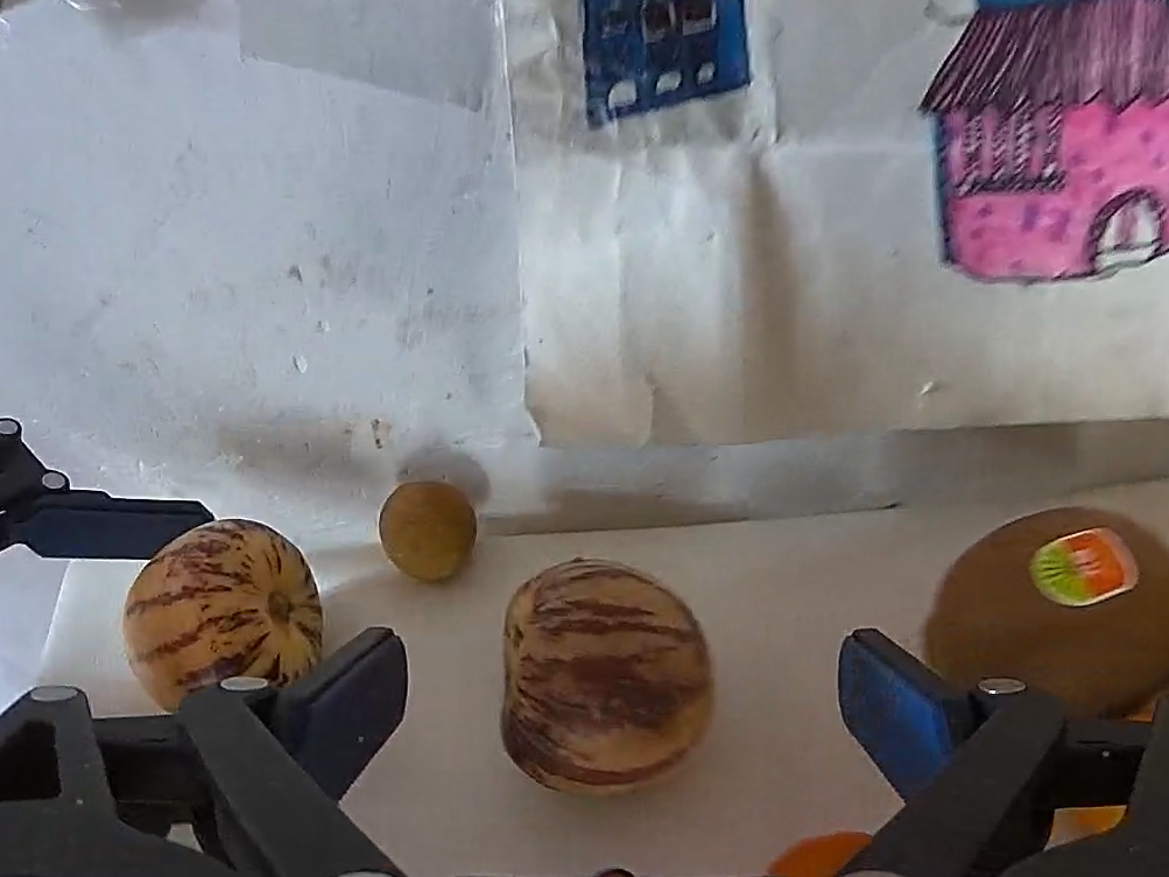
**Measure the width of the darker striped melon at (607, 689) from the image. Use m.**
0.043

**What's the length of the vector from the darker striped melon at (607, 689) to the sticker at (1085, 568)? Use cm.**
10.1

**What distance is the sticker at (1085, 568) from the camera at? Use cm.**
16.2

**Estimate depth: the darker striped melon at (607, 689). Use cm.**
16.4

